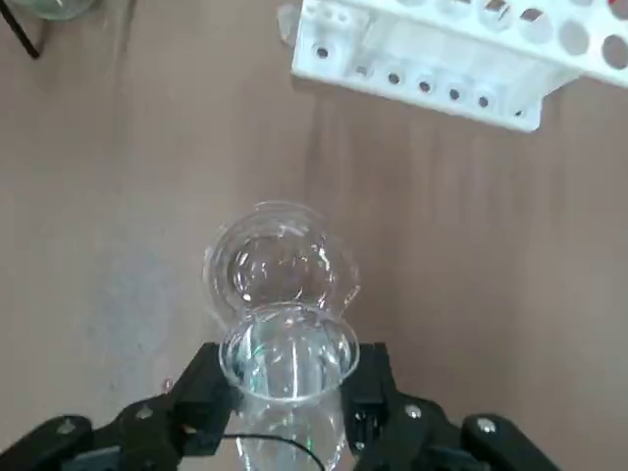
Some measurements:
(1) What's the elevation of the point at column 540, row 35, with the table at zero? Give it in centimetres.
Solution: It's 9.7 centimetres up.
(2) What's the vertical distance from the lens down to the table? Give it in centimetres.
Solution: It's 29.5 centimetres up.
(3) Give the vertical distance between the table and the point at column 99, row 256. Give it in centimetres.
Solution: Its height is 0.0 centimetres.
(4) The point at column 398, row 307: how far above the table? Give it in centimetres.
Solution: Its height is 0.0 centimetres.
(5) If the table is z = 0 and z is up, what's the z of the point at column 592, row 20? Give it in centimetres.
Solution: Its height is 9.7 centimetres.
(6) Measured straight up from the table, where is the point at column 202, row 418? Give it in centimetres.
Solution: It's 17.9 centimetres up.
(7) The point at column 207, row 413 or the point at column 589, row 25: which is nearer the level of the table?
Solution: The point at column 589, row 25 is lower.
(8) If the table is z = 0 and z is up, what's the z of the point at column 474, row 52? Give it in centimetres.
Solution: It's 4.4 centimetres up.
